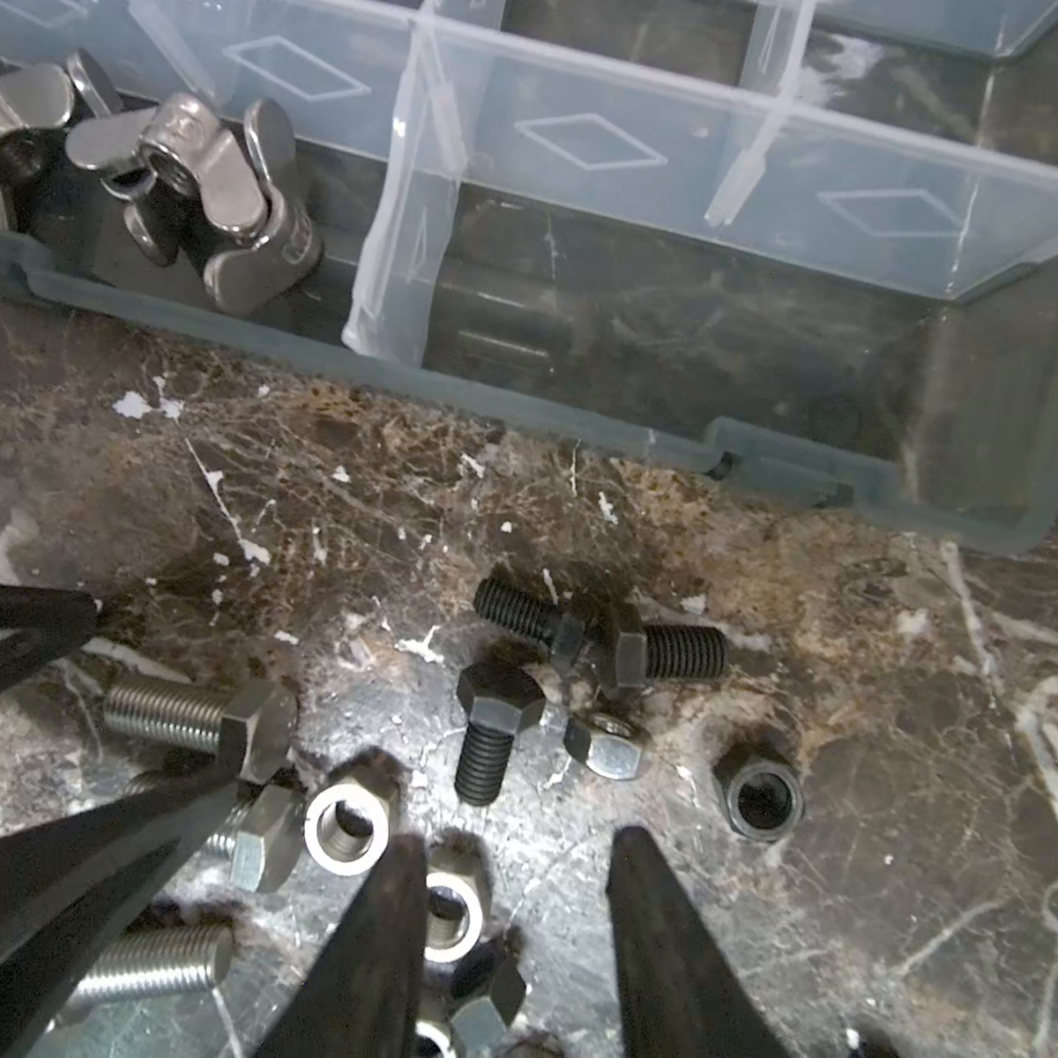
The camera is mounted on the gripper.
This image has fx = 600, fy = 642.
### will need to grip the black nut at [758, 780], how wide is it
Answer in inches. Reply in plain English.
A gripper closing on the black nut at [758, 780] needs an opening of about 0.9 inches.

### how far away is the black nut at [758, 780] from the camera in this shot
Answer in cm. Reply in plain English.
The distance from the camera to the black nut at [758, 780] is 16.6 centimetres.

